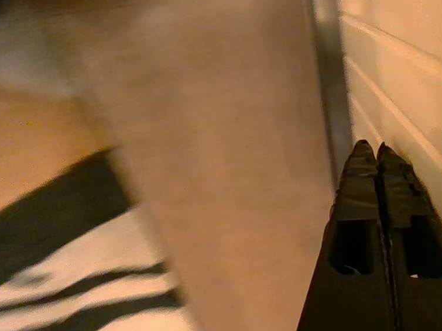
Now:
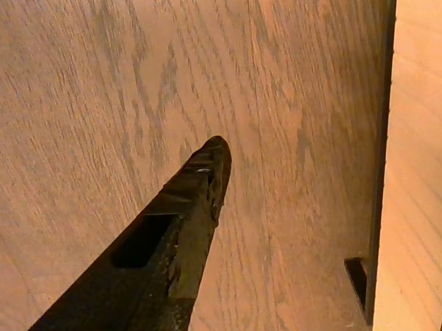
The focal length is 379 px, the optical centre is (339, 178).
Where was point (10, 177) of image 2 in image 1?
[209, 143]
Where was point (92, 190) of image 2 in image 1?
[259, 151]
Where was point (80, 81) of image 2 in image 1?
[255, 69]
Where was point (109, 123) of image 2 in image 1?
[272, 99]
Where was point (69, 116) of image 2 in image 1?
[247, 96]
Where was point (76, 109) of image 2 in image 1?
[252, 90]
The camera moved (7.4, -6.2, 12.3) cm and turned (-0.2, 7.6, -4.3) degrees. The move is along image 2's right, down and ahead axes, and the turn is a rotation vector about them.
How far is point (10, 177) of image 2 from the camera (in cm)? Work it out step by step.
In image 1: (209, 143)
Lens distortion: small
Corrected for the turn = (209, 143) rotated by (0.2, -7.6, 4.3) degrees = (153, 127)
Parallax in x = 153 - 10 = 143 px
Pixels from centre = 153 - 339 = -186 px
Depth = (focal length * move right - pixels from centre * move ahead) / parallax = (379 * 7.4 - (-186) * 12.3) / 143 = (2804.6 - (-2287.8)) / 143 = 5092.4 / 143 = 35.6 cm
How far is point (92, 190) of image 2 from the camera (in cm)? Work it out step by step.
In image 1: (259, 151)
Lens distortion: small
Corrected for the turn = (259, 151) rotated by (0.2, -7.6, 4.3) degrees = (207, 141)
Parallax in x = 207 - 92 = 115 px
Pixels from centre = 207 - 339 = -132 px
Depth = (focal length * move right - pixels from centre * move ahead) / parallax = (379 * 7.4 - (-132) * 12.3) / 115 = (2804.6 - (-1623.6)) / 115 = 4428.2 / 115 = 38.5 cm
